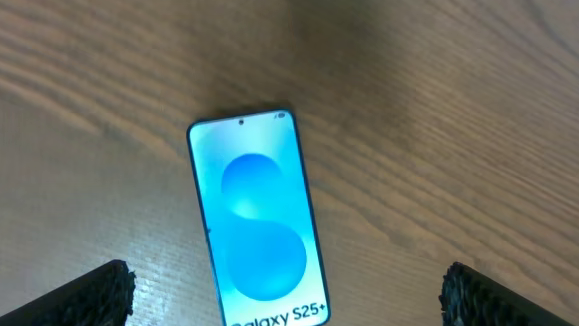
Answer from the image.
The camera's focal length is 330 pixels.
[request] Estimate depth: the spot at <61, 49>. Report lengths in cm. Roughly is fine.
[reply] 21 cm.
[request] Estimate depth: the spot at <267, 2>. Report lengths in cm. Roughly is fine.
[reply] 24 cm.
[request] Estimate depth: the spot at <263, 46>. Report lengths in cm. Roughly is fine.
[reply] 24 cm.
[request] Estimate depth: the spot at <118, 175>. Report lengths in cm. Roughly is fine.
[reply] 22 cm.
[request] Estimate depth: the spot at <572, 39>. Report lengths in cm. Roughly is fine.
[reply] 29 cm.
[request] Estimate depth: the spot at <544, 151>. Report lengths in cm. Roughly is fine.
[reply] 28 cm.
